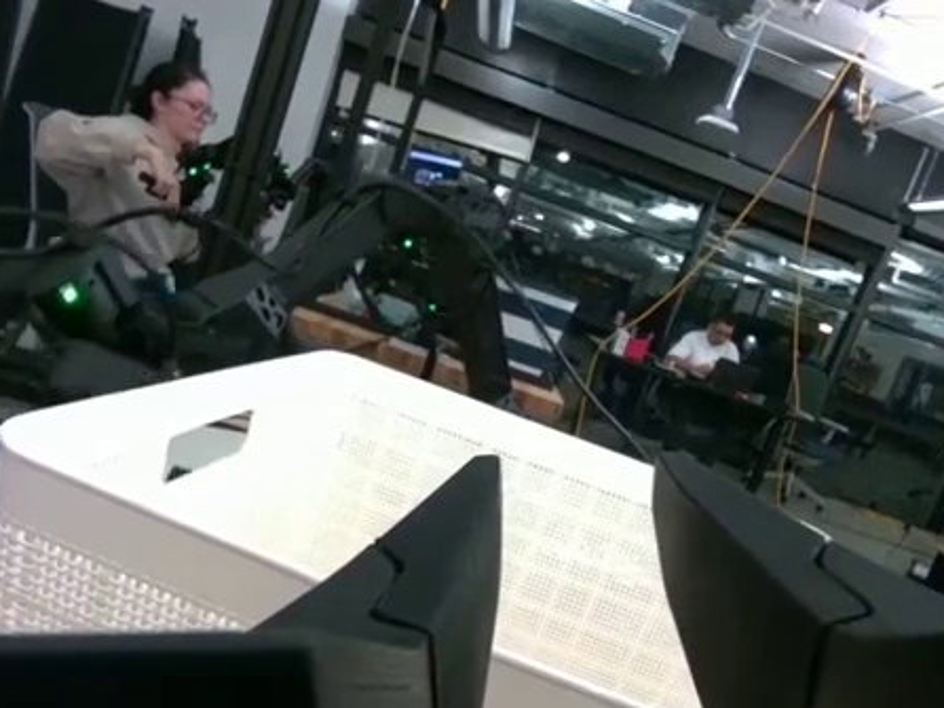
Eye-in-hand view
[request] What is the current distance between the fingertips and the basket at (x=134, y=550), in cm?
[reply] ~17.5 centimetres.
